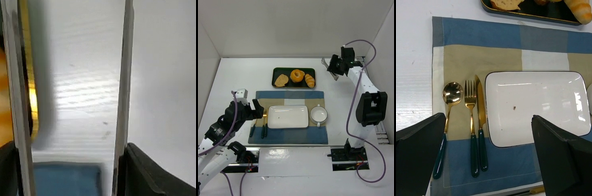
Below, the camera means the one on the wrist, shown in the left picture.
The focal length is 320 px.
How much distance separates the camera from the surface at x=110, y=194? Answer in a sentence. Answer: The camera sees the surface at x=110, y=194 at a depth of 11.9 inches.
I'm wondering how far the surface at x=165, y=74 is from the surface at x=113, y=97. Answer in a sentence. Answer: The surface at x=113, y=97 and the surface at x=165, y=74 sit about 2.0 inches from each other.
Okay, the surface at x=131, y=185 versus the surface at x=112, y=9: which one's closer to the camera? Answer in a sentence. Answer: Between the surface at x=112, y=9 and the surface at x=131, y=185, the nearer to the camera turns out to be the surface at x=131, y=185.
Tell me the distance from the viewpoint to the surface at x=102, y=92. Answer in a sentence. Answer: In this image, the depth of the surface at x=102, y=92 is roughly 11.6 inches.
